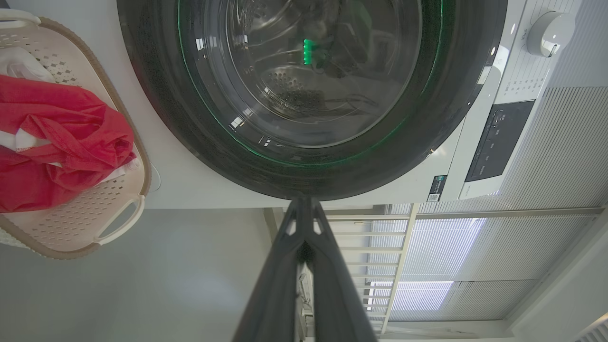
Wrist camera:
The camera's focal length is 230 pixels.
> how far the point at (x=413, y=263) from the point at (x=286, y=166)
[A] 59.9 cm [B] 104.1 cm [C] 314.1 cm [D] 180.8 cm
[D]
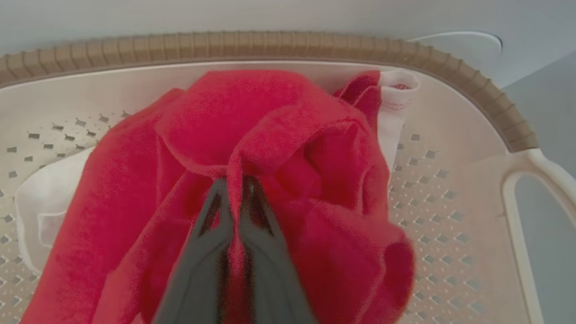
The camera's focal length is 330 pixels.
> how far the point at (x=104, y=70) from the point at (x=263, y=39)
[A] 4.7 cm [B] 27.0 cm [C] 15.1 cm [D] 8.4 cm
[D]
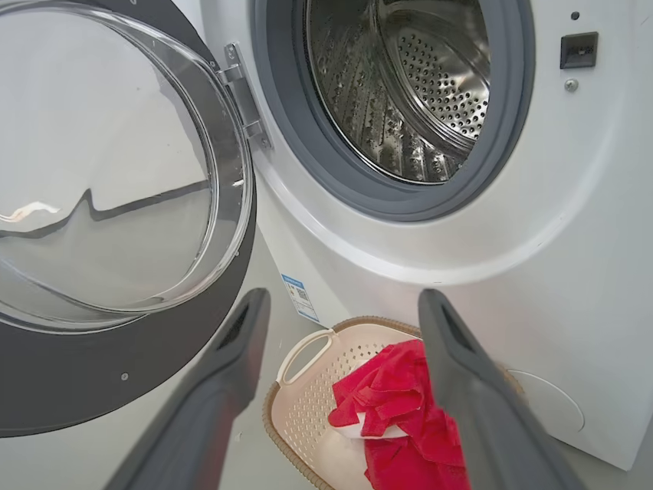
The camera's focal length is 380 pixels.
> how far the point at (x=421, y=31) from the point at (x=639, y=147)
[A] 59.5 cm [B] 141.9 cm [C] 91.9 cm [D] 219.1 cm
[A]
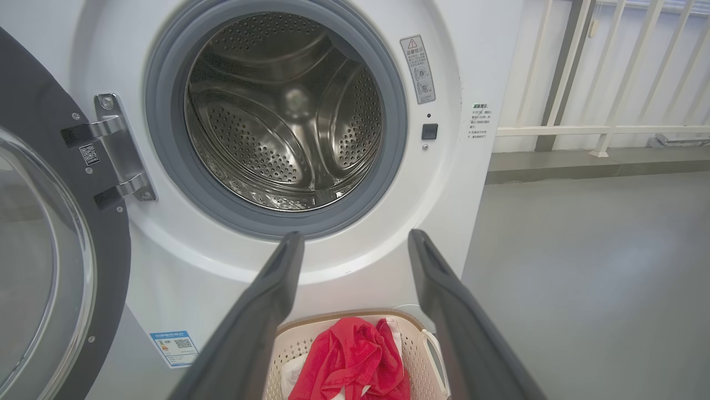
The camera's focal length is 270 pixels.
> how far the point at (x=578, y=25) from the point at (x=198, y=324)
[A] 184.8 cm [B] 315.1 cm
[A]
